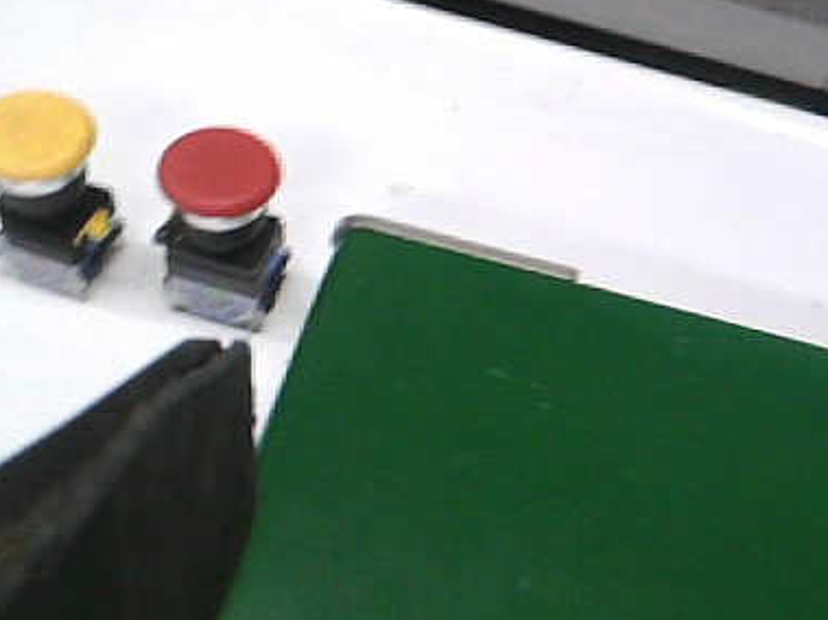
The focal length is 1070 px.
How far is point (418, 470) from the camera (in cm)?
29.9
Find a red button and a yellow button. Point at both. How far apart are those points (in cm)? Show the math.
Red button: at (219, 171), depth ≈ 34.4 cm
Yellow button: at (33, 136), depth ≈ 33.9 cm
Difference across the image ≈ 5.7 cm
Depth difference = 34.4 - 33.9 = 0.5 cm
Distance = √(difference across the image² + depth difference²) = √(5.7² + 0.5²) = 5.7 cm
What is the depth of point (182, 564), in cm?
9.3
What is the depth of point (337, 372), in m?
0.314
